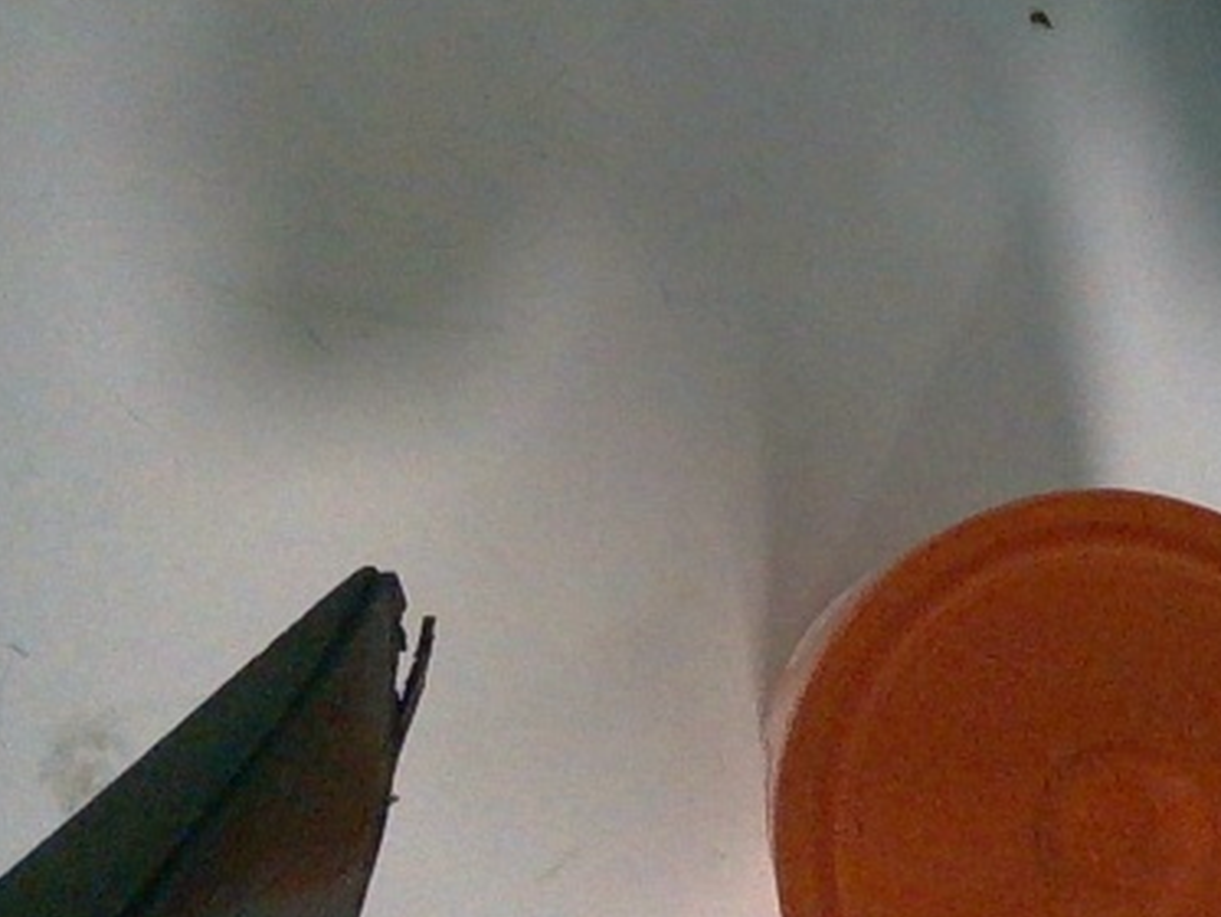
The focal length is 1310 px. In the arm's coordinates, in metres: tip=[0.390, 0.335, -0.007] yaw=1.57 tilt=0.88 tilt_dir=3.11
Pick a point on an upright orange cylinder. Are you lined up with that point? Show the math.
Upright orange cylinder: at (1117, 781)
Where the gripper would land if lowered straight down: (875, 580)
Error right in the picture ≈ 0.015 m
Error up in the picture ≈ -0.014 m
Picture right, in the arm's axes = (cos(yaw), sin(yaw)) = (cos(1.57), sin(1.57)) = (0.001, 1.000)
Picture up, in the arm's axes = (-sin(yaw), cos(yaw)) = (-1.000, 0.001)
Move = error right × picture right + error up × picture up = 0.015 × (0.001, 1.000) + (-0.014) × (-1.000, 0.001) = (0.014, 0.015) m
Target = tip + move = (0.390, 0.335) + (0.014, 0.015) = (0.404, 0.350) m
Distance to move = √(0.014² + 0.015²) = 0.021 m
Lined up (within 0.02 m)? 0.021 ≥ 0.02, so no
